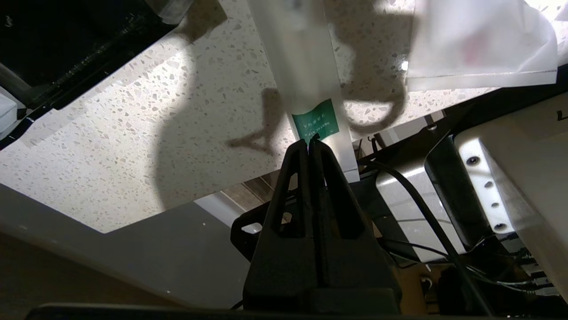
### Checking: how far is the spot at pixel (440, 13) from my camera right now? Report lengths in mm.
roughly 137 mm

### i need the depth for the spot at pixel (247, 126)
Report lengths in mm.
roughly 210 mm

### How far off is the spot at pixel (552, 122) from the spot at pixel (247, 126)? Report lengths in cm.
roughly 23.4 cm

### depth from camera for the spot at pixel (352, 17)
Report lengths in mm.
roughly 148 mm

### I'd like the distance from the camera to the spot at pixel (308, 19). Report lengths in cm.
roughly 14.1 cm

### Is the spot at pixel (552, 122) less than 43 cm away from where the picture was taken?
yes

